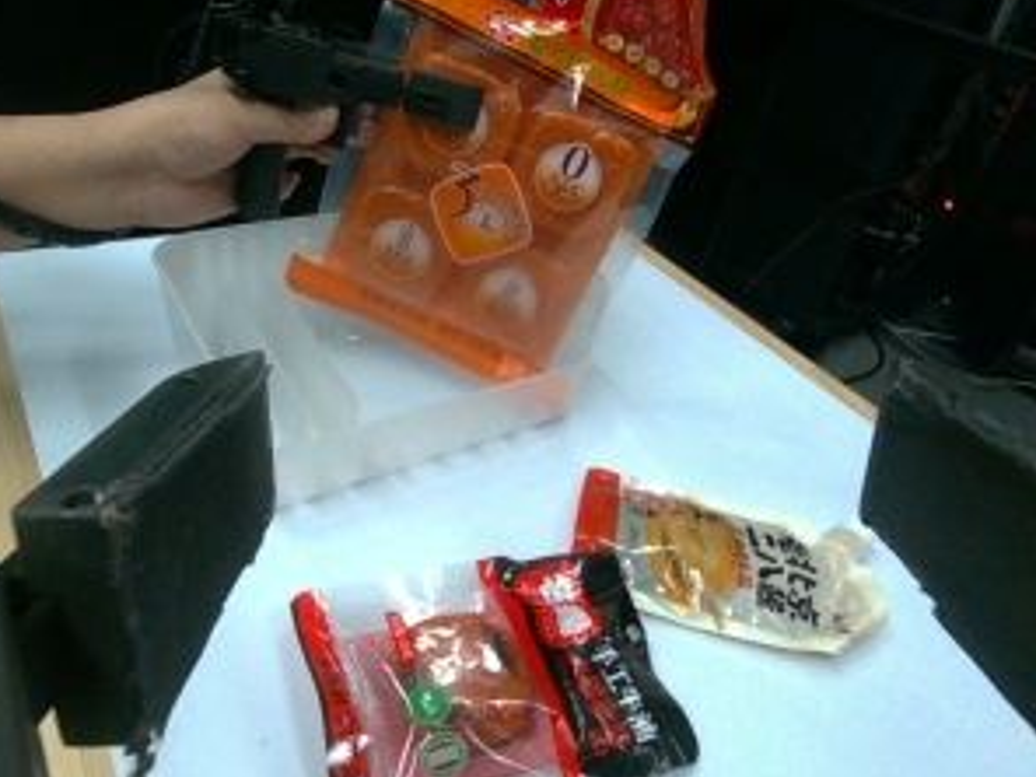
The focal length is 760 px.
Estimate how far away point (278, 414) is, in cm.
43.7
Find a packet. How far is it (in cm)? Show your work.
Position in the image: (733, 568)
Edge pixels: (576, 532), (883, 602)
Size in pixels = sqrt((883 - 576)^2 + (602 - 532)^2) = 315 px
True size: about 16.1 cm
Depth = focal length * true size / size in pixels = 760 * 16.1 / 315 = 38.8 cm
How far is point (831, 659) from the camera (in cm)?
37.0
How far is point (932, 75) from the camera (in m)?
1.387
